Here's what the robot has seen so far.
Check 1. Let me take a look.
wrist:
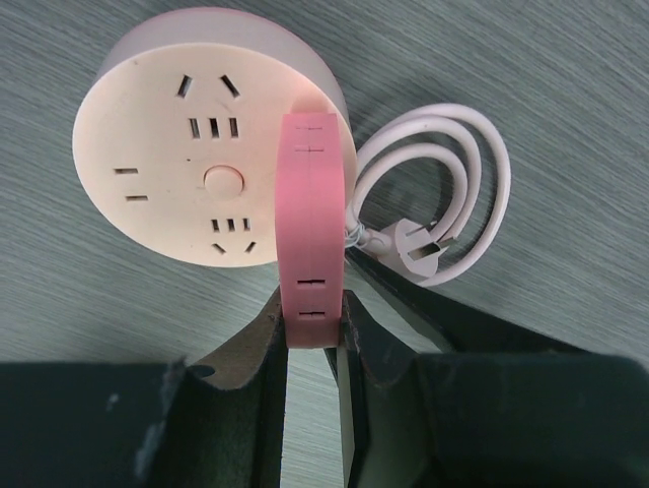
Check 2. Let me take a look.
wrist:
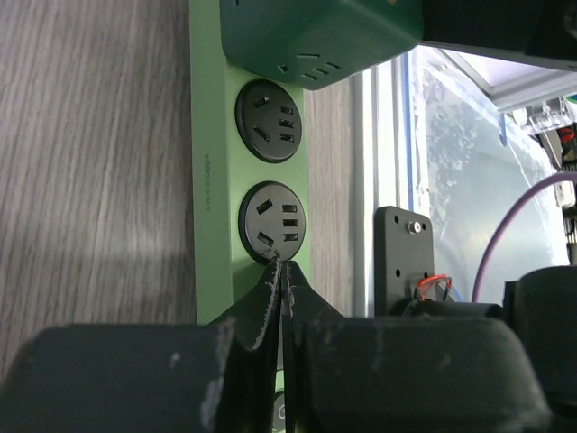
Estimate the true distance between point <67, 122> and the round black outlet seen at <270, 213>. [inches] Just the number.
3.5
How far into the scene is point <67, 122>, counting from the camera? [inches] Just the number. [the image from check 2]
5.4
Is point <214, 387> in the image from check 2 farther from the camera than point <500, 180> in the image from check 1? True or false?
false
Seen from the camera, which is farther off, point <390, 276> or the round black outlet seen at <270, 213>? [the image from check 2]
point <390, 276>
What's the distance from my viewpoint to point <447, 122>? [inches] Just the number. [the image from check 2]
14.1
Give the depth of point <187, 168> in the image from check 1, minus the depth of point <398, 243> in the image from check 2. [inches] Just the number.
-4.9
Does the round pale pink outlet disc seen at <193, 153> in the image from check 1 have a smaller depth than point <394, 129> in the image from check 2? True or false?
true
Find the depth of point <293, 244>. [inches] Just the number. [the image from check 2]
6.0
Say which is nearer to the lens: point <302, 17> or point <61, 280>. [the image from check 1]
point <302, 17>
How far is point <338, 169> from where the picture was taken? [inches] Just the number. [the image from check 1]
4.0
